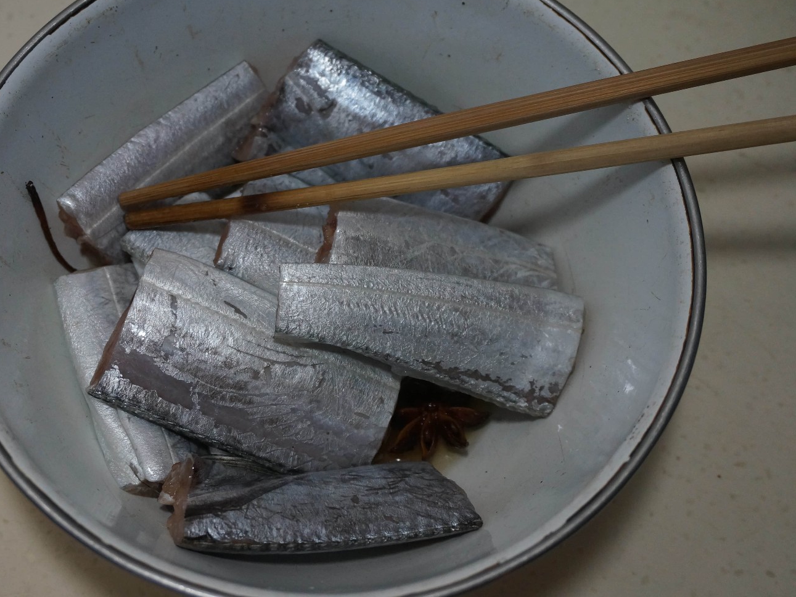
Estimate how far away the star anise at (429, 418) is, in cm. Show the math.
Endpoints: (398, 396), (486, 421)
Real size ≈ 2.8 cm
Size in the image = √((486 - 398)² + (421 - 396)²) = 91 px
Focal length ≈ 1090 px
Depth = focal length × real size / size in the image = 1090 × 2.8 / 91 = 33.5 cm
